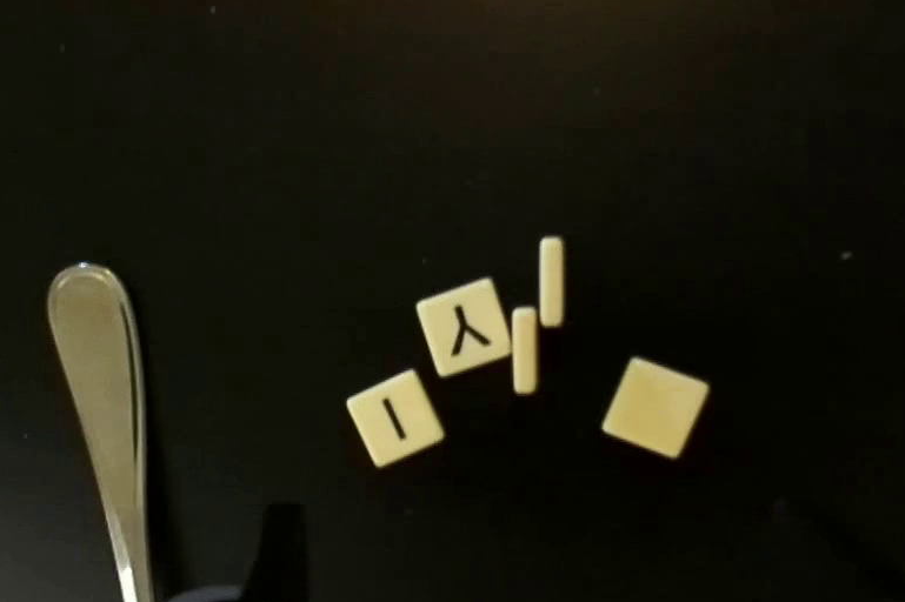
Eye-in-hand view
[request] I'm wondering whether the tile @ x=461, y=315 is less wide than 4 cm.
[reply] yes
